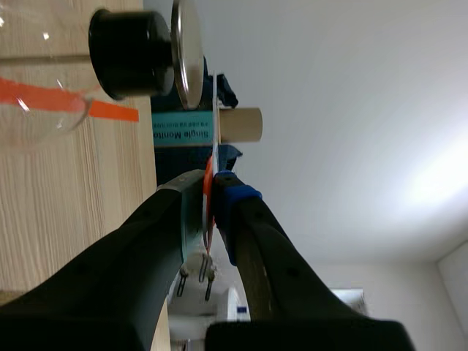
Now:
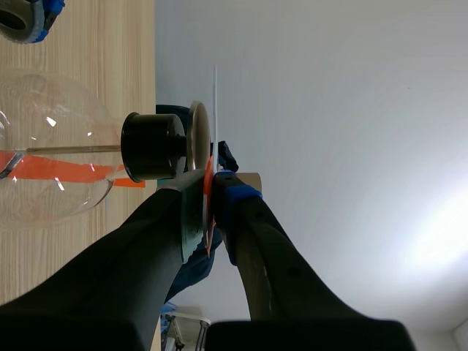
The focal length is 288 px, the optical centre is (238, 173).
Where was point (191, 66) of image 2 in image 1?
out of view
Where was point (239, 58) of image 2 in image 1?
out of view
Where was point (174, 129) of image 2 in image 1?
[156, 30]
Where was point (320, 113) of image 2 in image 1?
[327, 44]
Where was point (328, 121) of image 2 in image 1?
[335, 53]
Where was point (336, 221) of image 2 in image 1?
[337, 161]
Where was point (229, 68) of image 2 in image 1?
out of view
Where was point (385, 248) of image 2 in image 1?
[383, 188]
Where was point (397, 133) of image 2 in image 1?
[408, 67]
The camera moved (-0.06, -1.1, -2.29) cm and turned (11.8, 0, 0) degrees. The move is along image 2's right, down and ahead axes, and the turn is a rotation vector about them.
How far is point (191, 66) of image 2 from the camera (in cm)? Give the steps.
Same point in image 1: out of view, so can't triangulate
Depth by eye ≈ 98.4 cm
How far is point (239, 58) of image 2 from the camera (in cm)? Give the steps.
Same point in image 1: out of view, so can't triangulate
Depth by eye ≈ 97.2 cm
